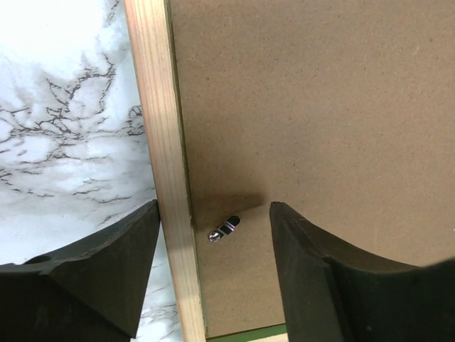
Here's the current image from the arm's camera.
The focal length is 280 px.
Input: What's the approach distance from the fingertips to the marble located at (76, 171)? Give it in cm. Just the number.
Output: 1.3
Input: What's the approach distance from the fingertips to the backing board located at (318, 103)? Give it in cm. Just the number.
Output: 4.2
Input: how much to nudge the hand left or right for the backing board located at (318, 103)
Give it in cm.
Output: right 5.4
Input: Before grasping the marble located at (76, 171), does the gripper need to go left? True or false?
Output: true
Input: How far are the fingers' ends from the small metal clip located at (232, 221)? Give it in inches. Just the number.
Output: 0.8
